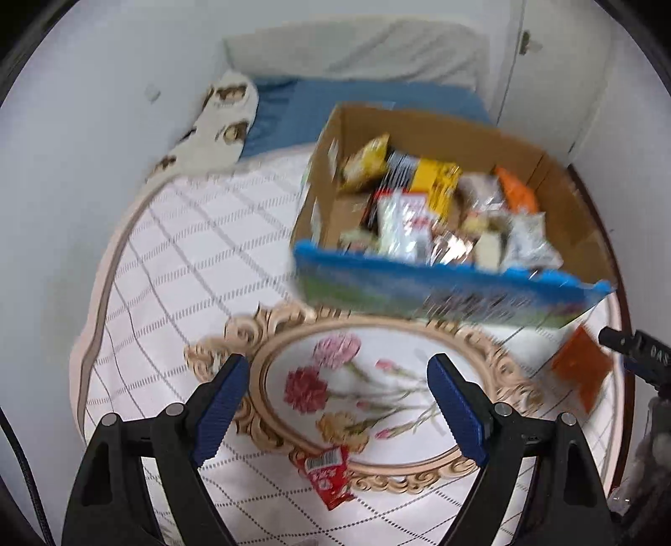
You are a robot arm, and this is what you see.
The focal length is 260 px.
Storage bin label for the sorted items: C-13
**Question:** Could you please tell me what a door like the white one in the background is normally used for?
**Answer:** It is used to enter or leave a room and to close it off.

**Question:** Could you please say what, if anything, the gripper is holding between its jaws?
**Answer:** The gripper is not holding anything between its open jaws.

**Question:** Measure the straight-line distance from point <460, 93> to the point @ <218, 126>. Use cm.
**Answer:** 128.9

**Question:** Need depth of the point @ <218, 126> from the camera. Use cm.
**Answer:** 93.1

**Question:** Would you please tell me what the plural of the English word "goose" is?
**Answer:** Geese

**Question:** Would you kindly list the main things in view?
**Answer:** Cardboard box, assorted packets, table with floral cover, bed, door

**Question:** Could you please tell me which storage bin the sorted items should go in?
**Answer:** C-13

